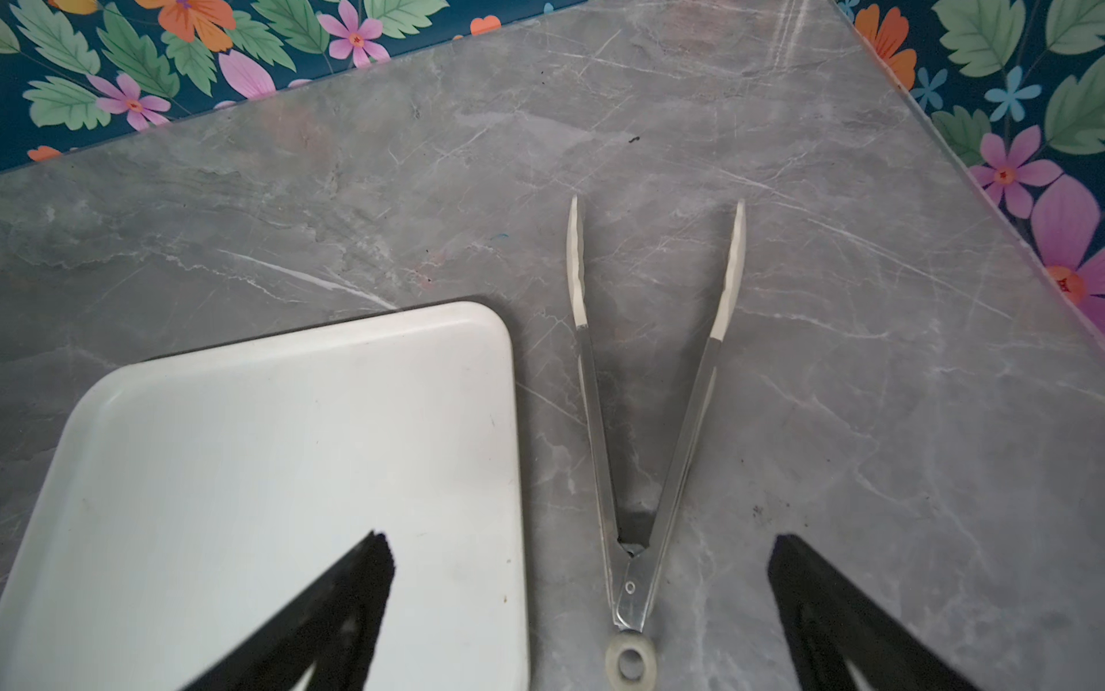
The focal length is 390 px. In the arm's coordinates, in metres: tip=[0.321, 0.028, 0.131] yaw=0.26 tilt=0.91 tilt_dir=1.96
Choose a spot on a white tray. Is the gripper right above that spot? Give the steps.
White tray: pixel (236, 456)
Going straight down, the gripper lands at: (611, 540)
Gap right in the image ≈ -0.236 m
Gap up in the image ≈ 0.045 m
Image right, in the arm's axes = (cos(yaw), sin(yaw)) = (cos(0.26), sin(0.26)) = (0.966, 0.257)
Image up, in the arm's axes = (-sin(yaw), cos(yaw)) = (-0.257, 0.966)
Move = gap right · image right + gap up · image up = -0.236 · (0.966, 0.257) + 0.045 · (-0.257, 0.966) = (-0.240, -0.017) m
Target = tip + move = (0.321, 0.028) + (-0.240, -0.017) = (0.081, 0.011) m
Distance to move = √((-0.240)² + (-0.017)²) = 0.241 m
Lined up (within 0.02 m)? 0.241 ≥ 0.02, so no
